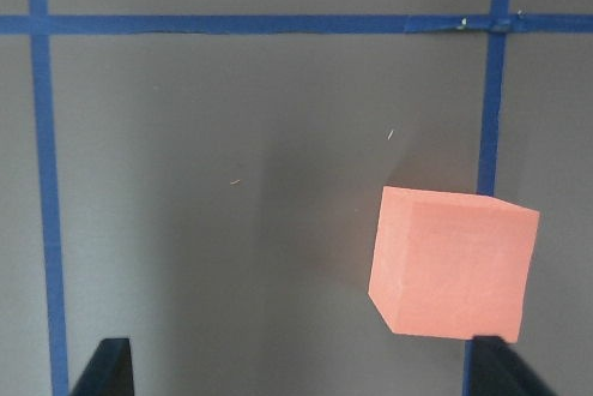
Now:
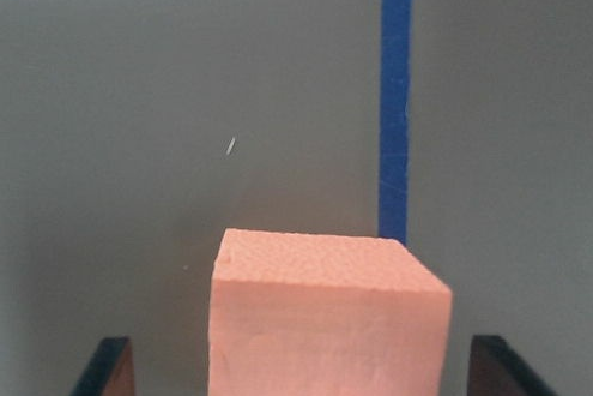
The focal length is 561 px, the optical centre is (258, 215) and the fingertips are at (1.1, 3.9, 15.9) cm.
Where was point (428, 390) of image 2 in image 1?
[523, 266]
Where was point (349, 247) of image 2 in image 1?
[464, 197]
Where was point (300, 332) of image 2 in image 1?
[456, 232]
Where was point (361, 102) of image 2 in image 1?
[471, 111]
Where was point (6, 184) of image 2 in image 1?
[250, 154]
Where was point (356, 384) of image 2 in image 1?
[485, 262]
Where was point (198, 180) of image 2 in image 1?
[368, 155]
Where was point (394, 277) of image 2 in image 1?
[504, 206]
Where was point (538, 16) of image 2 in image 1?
[581, 63]
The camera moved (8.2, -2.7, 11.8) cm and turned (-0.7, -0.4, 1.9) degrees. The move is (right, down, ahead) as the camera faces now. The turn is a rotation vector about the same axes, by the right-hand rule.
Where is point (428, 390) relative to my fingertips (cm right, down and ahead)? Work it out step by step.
Same point in image 1: (523, 266)
Lens distortion: small
Without the rotation = (523, 266) rotated by (0.7, 0.4, -1.9) degrees = (529, 250)
Parallax in y = 250 - 390 = -140 px
Pixels from centre = 250 - 215 = 35 px
Depth = (focal length × move down - pixels from centre × move ahead) / parallax = (561 × (-2.7) - 35 × 11.8) / (-140) = (-1514.7 - 413) / (-140) = -1927.7 / (-140) = 13.8 cm
Right of the camera = (x - centre x) × depth / focal length = (428 - 258) × 13.8 / 561 = 4.2 cm
Down from the camera = (y - centre y) × depth / focal length = (390 - 215) × 13.8 / 561 = 4.3 cm
Offset = (right, down, depth) - fingertips = (4.2, 4.3, 13.8) - (1.1, 3.9, 15.9) = (3.1, 0.4, -2.1) cm
Between the fingers? maybe
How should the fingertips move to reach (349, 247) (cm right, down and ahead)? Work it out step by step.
Same point in image 1: (464, 197)
Lens distortion: small
Without the rotation = (464, 197) rotated by (0.7, 0.4, -1.9) degrees = (468, 183)
Parallax in x = 468 - 349 = 119 px
Pixels from centre = 468 - 258 = 210 px
Depth = (focal length × move right - pixels from centre × move ahead) / parallax = (561 × 8.2 - 210 × 11.8) / 119 = (4600.2 - 2478) / 119 = 2122.2 / 119 = 17.8 cm
Right of the camera = (x - centre x) × depth / focal length = (349 - 258) × 17.8 / 561 = 2.9 cm
Down from the camera = (y - centre y) × depth / focal length = (247 - 215) × 17.8 / 561 = 1.0 cm
Offset = (right, down, depth) - fingertips = (2.9, 1.0, 17.8) - (1.1, 3.9, 15.9) = (1.8, -2.9, 1.9) cm
Between the fingers? no
